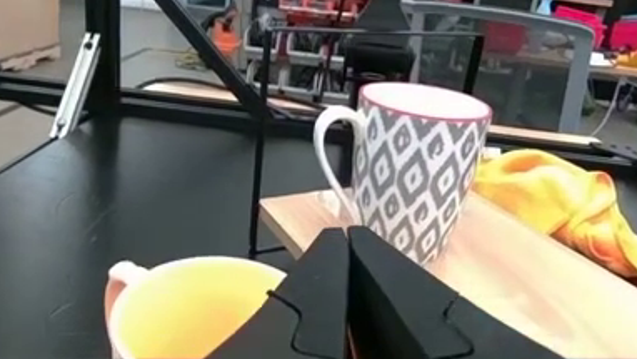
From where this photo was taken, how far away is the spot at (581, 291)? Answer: The depth is 360 mm.
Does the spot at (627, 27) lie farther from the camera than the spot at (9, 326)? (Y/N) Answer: Y.
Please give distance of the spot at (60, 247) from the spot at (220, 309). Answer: The distance is about 220 mm.
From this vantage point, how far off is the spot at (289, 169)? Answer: Looks like 617 mm.
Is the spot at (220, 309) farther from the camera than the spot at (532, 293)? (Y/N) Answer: N.
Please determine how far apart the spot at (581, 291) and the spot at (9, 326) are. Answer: It comes to 363 mm.
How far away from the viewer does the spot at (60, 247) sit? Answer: Around 413 mm.
